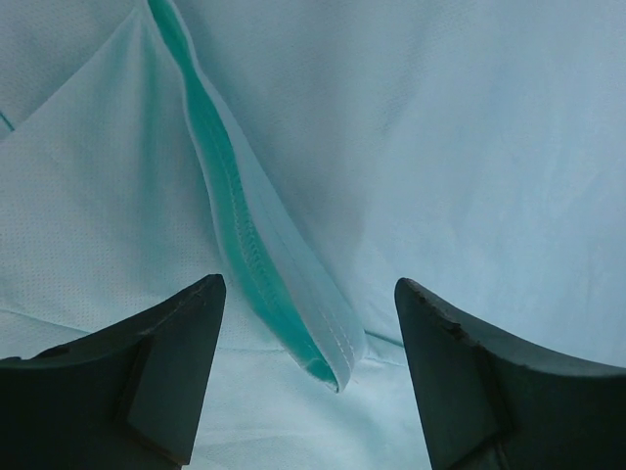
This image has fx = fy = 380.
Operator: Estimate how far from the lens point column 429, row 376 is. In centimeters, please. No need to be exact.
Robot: 11 centimeters
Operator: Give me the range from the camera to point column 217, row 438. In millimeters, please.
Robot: 207 millimeters
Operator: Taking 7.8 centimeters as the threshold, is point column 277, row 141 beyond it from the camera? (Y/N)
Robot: Y
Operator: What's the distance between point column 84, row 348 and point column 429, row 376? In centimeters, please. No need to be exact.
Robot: 9 centimeters
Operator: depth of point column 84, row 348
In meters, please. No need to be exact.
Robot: 0.08 meters
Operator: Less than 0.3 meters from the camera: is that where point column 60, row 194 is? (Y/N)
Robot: Y
